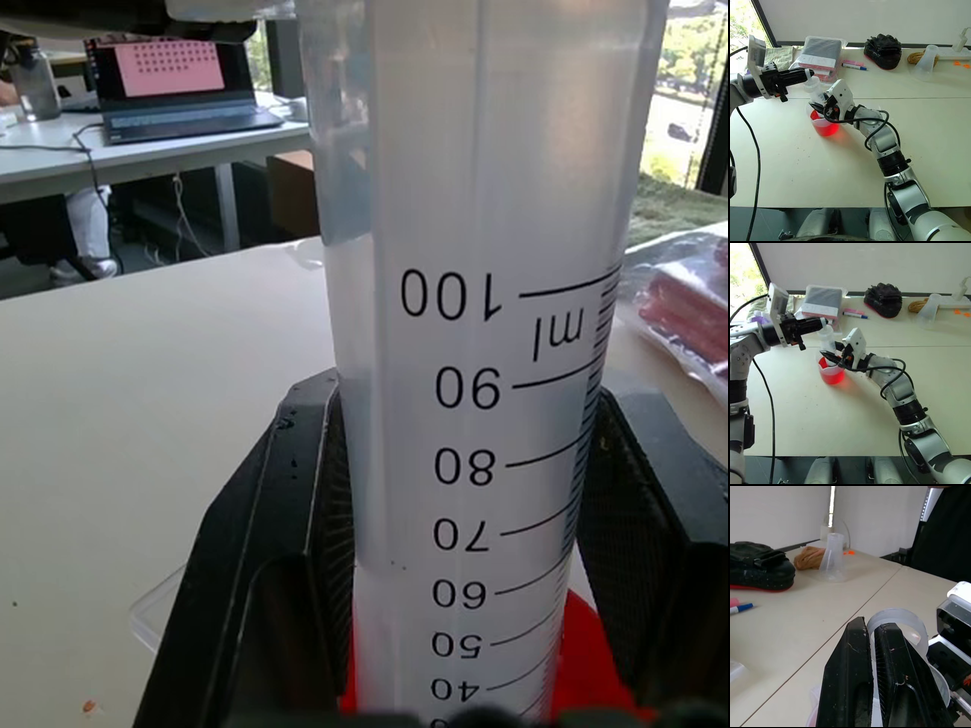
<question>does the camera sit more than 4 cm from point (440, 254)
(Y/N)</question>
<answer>Y</answer>
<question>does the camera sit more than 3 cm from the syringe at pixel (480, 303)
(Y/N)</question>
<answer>Y</answer>
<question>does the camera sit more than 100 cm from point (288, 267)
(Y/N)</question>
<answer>N</answer>
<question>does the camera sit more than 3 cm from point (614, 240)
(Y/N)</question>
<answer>Y</answer>
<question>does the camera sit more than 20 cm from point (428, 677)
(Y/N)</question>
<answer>N</answer>
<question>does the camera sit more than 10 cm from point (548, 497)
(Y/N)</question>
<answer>N</answer>
